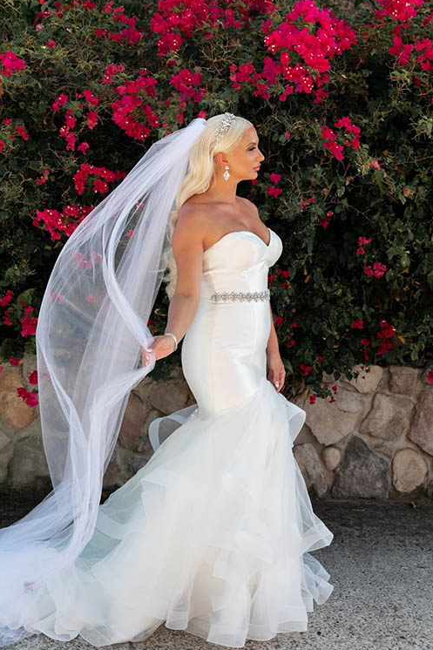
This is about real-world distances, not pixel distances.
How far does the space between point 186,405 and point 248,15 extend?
7.38 ft

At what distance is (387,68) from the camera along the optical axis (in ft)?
13.7

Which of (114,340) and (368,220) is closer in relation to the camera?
(114,340)

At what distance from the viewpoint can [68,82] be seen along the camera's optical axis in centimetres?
407

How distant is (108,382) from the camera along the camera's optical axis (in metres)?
3.02

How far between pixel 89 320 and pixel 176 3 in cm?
188

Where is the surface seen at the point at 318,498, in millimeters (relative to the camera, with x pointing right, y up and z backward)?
(612, -1043, -4653)

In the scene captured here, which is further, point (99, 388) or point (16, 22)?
point (16, 22)

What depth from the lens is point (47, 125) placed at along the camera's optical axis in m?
4.14

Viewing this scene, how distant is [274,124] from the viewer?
13.3 ft

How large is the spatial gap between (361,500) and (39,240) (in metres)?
2.42

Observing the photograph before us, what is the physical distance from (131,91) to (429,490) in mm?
2879

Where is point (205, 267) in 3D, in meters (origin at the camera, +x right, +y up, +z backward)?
(-0.05, 0.23, -3.08)

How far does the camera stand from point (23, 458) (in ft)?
14.8

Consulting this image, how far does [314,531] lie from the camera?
307 cm

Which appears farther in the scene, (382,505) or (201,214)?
(382,505)

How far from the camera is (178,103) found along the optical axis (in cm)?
387

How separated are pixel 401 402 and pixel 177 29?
2.47 meters

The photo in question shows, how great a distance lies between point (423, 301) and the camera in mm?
4398

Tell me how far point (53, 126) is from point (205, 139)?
1324mm

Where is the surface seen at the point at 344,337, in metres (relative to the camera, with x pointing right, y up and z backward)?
(0.74, -0.07, -4.50)
